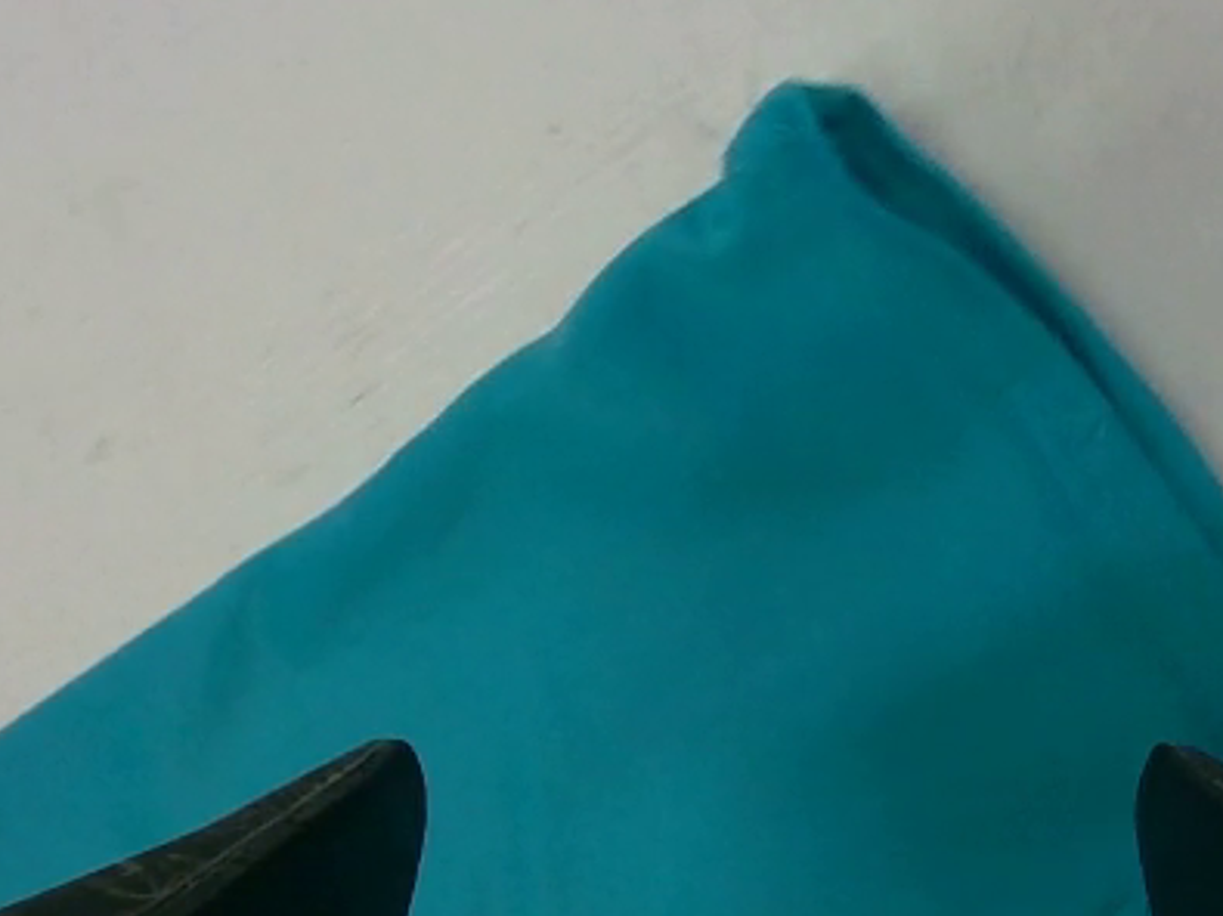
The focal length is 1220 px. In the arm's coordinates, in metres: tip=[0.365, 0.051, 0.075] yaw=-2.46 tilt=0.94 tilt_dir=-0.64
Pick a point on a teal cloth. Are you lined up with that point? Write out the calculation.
Teal cloth: at (781, 617)
Going straight down, the gripper lands at: (885, 716)
Error right in the image ~ -0.018 m
Error up in the image ~ 0.017 m
Image right, in the arm's axes = (cos(yaw), sin(yaw)) = (cos(-2.46), sin(-2.46)) = (-0.777, -0.630)
Image up, in the arm's axes = (-sin(yaw), cos(yaw)) = (0.630, -0.777)
Move = error right * image right + error up * image up = -0.018 * (-0.777, -0.630) + 0.017 * (0.630, -0.777) = (0.025, -0.002) m
New position = tip + move = (0.365, 0.051) + (0.025, -0.002) = (0.390, 0.049) m
Distance to move = sqrt(0.025**2 + (-0.002)**2) = 0.025 m
Lined up (within 0.02 m)? 0.025 >= 0.02, so no
